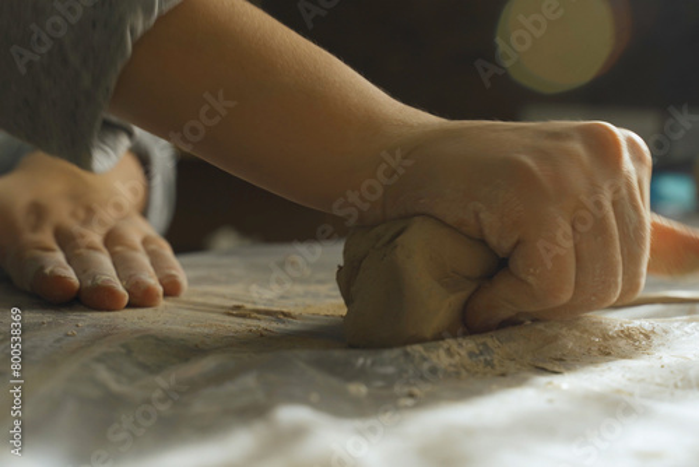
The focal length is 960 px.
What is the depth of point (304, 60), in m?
0.390
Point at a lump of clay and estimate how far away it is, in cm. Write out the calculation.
Pixel: (410, 281)
Opposite edges: (347, 306), (491, 250)
Size in the image = sqrt((491 - 347)^2 + (306 - 250)^2) = 155 px
True size ≈ 6.0 cm
Distance = focal length * true size / size in the image = 960 * 6.0 / 155 = 37.2 cm
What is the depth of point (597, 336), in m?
0.395
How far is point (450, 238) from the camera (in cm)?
37.5
